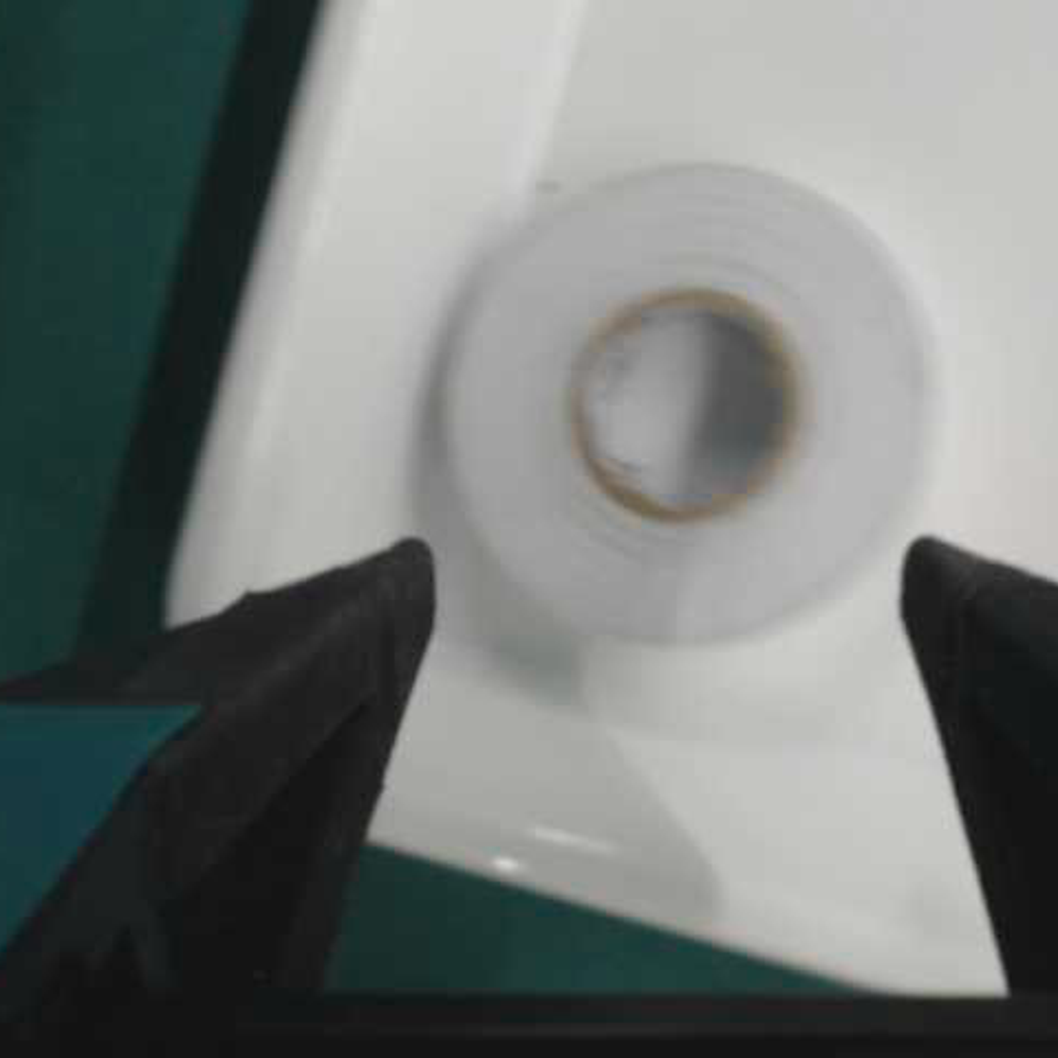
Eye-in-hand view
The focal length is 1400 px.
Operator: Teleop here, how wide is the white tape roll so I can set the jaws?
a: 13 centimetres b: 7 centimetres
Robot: b: 7 centimetres
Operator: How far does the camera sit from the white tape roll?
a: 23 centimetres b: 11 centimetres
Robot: a: 23 centimetres
